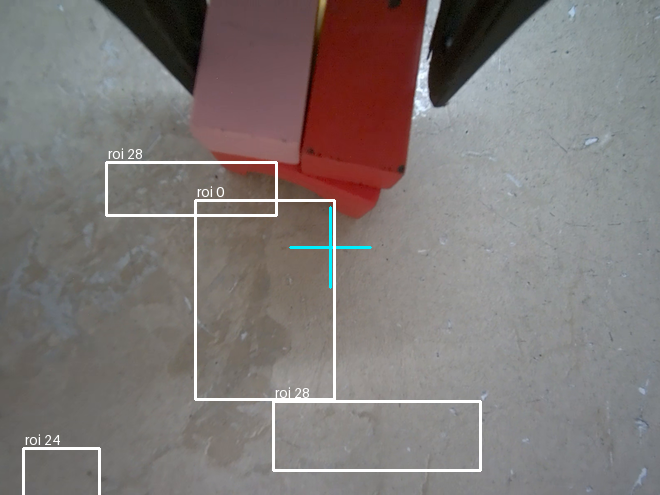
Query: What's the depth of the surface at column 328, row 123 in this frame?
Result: 7.6 cm
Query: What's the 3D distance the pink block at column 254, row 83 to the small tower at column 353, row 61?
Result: 2.8 cm
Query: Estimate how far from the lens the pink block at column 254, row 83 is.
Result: 7.5 cm
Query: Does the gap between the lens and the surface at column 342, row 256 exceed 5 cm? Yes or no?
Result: yes
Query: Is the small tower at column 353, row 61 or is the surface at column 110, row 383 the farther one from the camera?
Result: the surface at column 110, row 383
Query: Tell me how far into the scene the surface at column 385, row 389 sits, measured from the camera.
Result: 12.0 cm
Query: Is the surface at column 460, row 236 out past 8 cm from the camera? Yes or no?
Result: yes
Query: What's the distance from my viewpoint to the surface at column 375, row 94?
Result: 7.7 cm
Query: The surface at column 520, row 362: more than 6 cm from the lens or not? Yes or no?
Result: yes
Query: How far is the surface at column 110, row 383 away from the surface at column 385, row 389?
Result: 11.1 cm
